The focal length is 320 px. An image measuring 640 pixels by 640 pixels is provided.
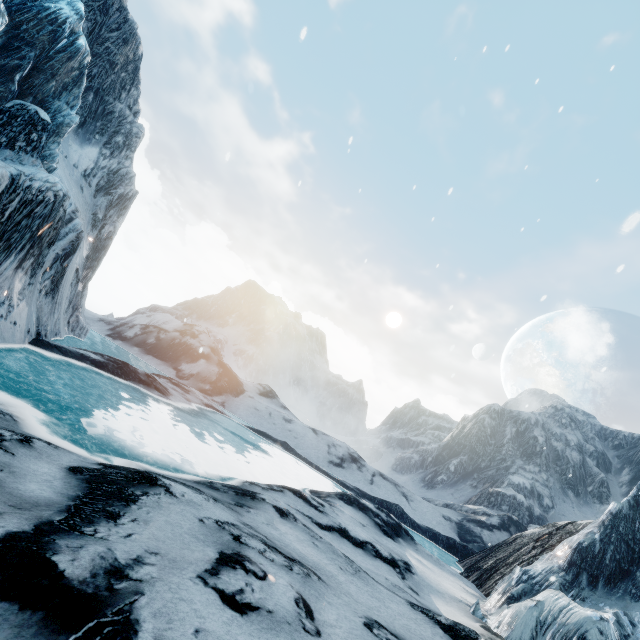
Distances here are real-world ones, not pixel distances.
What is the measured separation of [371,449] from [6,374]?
6078 cm

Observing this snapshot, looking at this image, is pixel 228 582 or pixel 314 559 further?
pixel 314 559

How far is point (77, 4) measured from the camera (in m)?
12.8

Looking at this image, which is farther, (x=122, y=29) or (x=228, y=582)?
(x=122, y=29)

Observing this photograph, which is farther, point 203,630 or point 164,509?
point 164,509

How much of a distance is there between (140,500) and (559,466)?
6062 centimetres

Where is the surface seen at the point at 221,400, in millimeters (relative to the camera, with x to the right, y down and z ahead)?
(-10110, 8262, 32844)

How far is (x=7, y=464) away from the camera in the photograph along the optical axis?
4.70m

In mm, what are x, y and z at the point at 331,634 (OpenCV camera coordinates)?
(139, 3805, 3871)

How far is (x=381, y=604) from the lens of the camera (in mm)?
5973

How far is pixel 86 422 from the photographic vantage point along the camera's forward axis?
31.2 ft

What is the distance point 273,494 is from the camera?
11.1 meters

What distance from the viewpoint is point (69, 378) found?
12.9 m

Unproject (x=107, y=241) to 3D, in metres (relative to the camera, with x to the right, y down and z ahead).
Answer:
(-16.27, -6.01, 24.50)

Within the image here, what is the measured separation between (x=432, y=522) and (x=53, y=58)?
39648 mm

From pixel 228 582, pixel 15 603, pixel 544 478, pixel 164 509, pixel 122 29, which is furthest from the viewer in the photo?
pixel 544 478

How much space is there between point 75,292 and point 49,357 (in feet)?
30.6

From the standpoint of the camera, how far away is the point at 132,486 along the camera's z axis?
539 cm

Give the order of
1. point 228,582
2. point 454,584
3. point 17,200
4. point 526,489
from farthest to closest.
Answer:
point 526,489
point 454,584
point 17,200
point 228,582

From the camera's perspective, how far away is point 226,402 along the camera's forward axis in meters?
33.0

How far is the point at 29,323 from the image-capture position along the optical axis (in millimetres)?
13516

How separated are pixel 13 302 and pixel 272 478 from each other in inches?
520

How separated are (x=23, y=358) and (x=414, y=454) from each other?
6038 centimetres
